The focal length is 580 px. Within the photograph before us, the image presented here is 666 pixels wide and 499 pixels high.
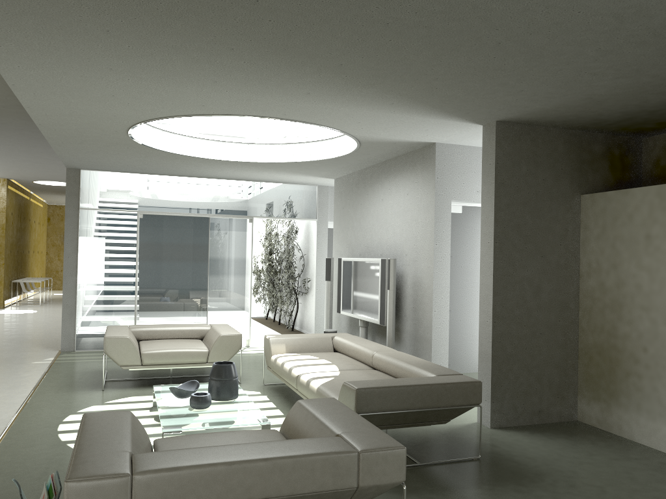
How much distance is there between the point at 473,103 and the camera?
455 centimetres

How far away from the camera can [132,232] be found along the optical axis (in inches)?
346

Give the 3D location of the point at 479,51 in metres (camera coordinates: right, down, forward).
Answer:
(0.86, -1.18, 3.41)

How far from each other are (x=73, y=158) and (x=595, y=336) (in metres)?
6.56

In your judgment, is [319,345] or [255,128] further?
[255,128]

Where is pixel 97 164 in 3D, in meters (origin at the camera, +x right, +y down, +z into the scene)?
(-3.28, -1.19, 8.05)

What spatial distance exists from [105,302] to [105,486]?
6.88m

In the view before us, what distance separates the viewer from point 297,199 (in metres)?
9.69

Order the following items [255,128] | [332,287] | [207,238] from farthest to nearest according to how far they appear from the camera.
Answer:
[207,238], [332,287], [255,128]

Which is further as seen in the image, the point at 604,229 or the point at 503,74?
the point at 604,229

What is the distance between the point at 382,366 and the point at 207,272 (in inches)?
183

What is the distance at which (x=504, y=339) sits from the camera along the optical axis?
5092 mm

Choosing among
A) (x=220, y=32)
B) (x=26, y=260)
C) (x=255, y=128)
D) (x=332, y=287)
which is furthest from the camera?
(x=26, y=260)

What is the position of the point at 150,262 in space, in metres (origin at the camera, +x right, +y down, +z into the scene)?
(-2.80, 0.19, 8.85)

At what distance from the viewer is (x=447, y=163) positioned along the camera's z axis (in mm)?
6107

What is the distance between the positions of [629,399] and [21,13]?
512 cm

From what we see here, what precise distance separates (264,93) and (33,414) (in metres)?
3.51

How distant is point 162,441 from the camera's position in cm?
320

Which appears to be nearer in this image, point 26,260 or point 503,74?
point 503,74

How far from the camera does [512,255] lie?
5127 mm

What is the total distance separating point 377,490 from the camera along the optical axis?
270cm

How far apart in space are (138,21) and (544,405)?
4.51 meters

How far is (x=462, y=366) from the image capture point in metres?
6.34
